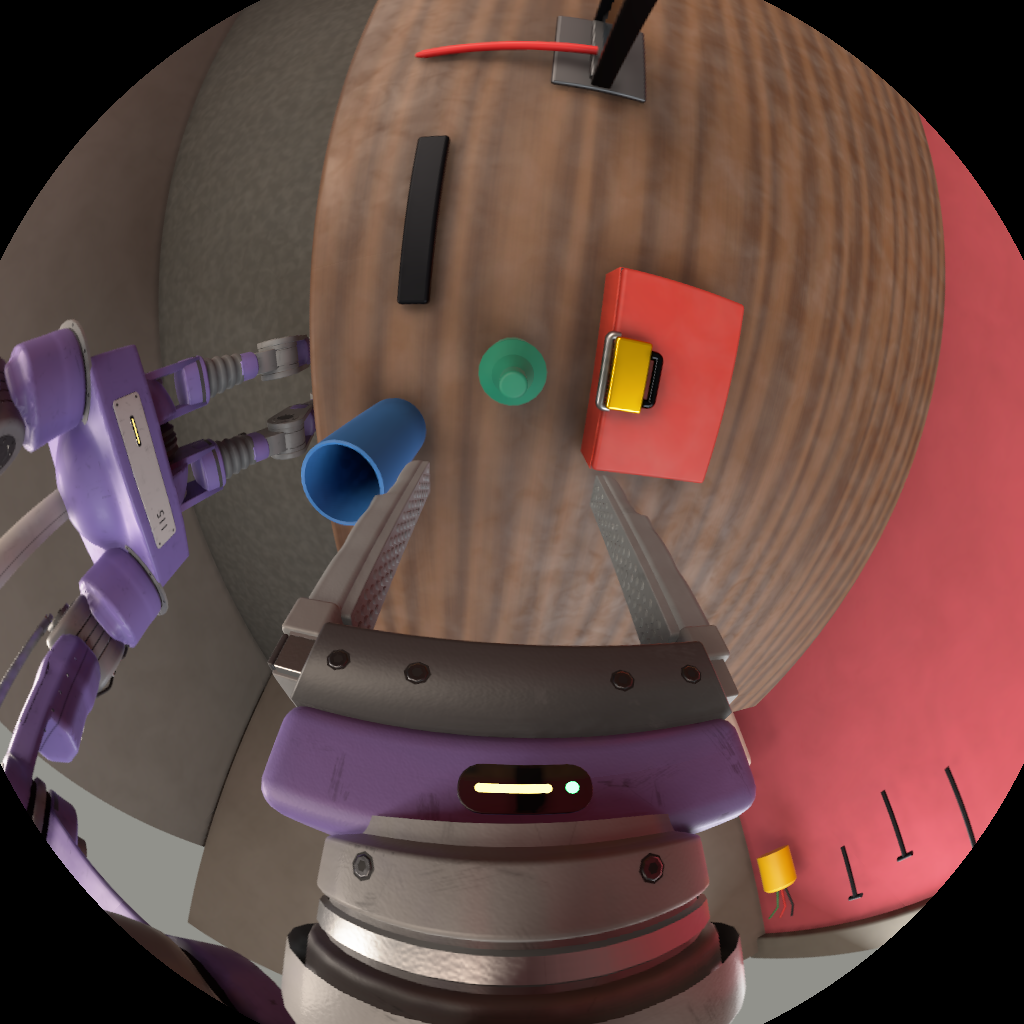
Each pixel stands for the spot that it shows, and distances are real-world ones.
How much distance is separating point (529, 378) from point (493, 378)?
0.024m

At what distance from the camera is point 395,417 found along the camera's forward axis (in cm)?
27.0

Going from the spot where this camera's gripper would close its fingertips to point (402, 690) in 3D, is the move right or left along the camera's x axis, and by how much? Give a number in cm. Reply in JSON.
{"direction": "left", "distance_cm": 1.8}

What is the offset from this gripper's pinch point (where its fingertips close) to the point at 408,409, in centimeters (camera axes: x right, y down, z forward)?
(-9.6, -8.1, 13.3)

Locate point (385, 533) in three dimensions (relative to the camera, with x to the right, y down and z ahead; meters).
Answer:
(-0.041, 0.007, 0.107)

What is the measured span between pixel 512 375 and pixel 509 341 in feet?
0.187

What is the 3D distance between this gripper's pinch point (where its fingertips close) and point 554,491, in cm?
20.4

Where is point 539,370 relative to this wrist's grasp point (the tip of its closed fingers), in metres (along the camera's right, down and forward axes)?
(0.019, -0.081, 0.050)

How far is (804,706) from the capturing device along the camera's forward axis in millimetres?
1111

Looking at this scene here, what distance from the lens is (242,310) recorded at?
0.840 m

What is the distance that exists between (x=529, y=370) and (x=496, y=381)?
22mm

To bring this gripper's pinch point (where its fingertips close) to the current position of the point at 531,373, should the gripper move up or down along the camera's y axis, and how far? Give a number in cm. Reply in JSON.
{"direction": "up", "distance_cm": 7.5}

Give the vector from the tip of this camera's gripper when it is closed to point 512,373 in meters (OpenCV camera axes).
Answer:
(0.000, -0.060, 0.006)

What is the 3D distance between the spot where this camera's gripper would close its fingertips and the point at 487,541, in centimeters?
23.8

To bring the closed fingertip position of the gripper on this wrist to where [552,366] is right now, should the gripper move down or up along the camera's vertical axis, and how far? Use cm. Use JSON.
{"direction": "up", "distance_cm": 12.1}

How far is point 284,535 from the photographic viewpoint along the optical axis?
1338 mm

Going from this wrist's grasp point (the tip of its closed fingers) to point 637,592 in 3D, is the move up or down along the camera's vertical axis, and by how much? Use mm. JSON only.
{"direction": "down", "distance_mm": 40}

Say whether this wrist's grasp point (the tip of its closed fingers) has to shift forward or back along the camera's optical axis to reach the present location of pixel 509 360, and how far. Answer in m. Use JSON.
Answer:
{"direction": "forward", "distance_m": 0.034}

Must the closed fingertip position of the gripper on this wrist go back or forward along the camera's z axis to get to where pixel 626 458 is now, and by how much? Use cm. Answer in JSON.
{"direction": "forward", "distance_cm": 12.3}

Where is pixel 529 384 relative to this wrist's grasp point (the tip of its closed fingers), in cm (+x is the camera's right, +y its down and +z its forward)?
(1.1, -6.8, 4.5)
